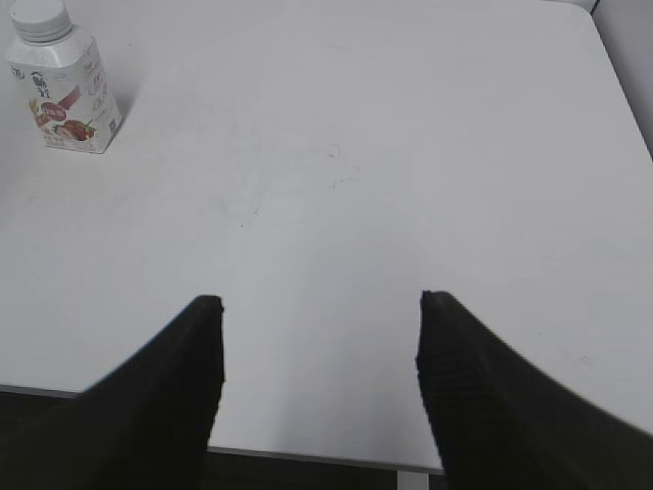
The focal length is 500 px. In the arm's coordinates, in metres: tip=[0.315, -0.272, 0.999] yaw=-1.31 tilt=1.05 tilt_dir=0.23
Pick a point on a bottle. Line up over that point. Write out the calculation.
Bottle: pixel (64, 91)
Where the gripper would land: below the picture
Offset right in the picture ≈ -0.190 m
Offset up in the picture ≈ 0.275 m
Picture right, in the arm's axes = (cos(yaw), sin(yaw)) = (cos(-1.31), sin(-1.31)) = (0.258, -0.966)
Picture up, in the arm's axes = (-sin(yaw), cos(yaw)) = (0.966, 0.258)
Move = offset right × picture right + offset up × picture up = -0.190 × (0.258, -0.966) + 0.275 × (0.966, 0.258) = (0.217, 0.254) m
Goal = tip + move = (0.315, -0.272) + (0.217, 0.254) = (0.532, -0.018) m
Length of the move = √(0.217² + 0.254²) = 0.334 m
Lined up before moving (within 0.02 m)? 0.334 ≥ 0.02, so no
